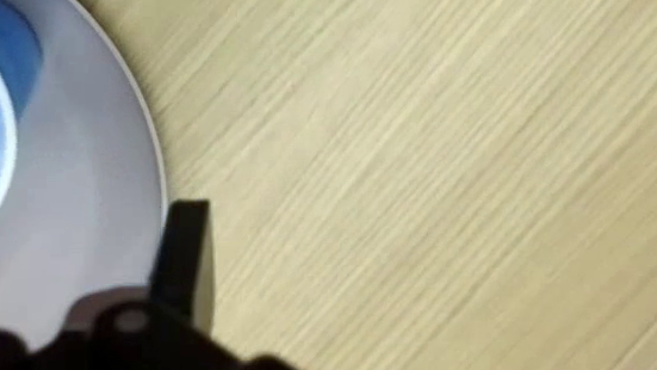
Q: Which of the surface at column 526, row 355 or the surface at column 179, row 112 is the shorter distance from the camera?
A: The surface at column 179, row 112
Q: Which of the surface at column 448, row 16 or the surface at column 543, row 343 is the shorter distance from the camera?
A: The surface at column 448, row 16
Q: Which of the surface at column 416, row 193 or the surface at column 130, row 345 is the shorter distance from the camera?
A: The surface at column 130, row 345
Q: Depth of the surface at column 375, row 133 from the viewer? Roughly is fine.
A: 407 millimetres
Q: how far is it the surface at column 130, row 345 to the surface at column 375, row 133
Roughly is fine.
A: 304 millimetres
